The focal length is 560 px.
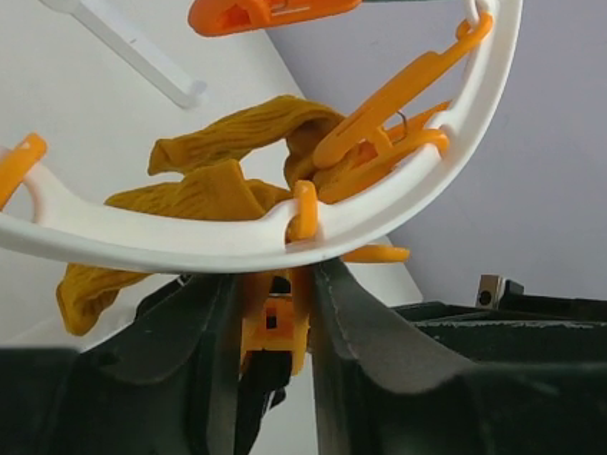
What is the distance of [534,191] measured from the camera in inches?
27.97

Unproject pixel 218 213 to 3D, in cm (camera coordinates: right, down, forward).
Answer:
(-2.1, -0.4, 13.9)

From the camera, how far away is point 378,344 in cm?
8.4

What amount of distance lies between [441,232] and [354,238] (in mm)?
682

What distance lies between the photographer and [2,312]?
379mm

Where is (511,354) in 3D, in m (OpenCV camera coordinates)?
(0.063, 0.038, 0.176)

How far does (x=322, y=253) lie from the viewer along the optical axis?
12.6 centimetres

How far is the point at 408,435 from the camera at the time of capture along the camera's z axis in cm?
5.0

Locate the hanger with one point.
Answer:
(163, 246)

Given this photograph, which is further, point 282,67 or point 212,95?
point 282,67

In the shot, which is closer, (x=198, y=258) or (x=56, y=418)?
(x=56, y=418)

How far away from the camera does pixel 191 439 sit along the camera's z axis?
0.243 ft

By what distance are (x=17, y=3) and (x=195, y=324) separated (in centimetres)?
51.3

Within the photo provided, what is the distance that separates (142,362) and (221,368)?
0.029m

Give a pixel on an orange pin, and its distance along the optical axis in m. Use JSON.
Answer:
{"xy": [272, 324], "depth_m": 0.148}

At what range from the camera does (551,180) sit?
69.6 cm

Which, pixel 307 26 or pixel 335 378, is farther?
pixel 307 26

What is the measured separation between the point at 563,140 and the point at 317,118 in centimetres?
59.7

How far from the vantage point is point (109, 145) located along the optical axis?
50.1cm
